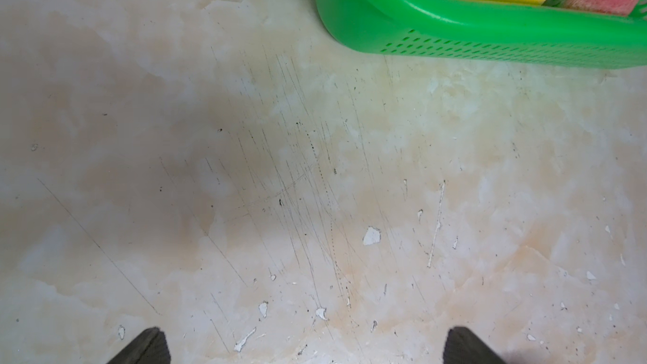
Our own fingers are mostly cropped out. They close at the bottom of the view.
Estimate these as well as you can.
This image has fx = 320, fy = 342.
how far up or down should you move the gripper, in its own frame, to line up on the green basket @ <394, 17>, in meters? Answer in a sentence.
In the gripper frame, the vertical correction needed to align with the green basket @ <394, 17> is 0.082m up.
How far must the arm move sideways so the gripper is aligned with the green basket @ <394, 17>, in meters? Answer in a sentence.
Lining my fingers up with the green basket @ <394, 17> takes a sideways move of 0.035m to the right.
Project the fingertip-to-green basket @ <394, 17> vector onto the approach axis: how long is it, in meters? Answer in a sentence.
Along the gripper's pointing direction, the green basket @ <394, 17> lies ahead of the fingertips by 0.070m.
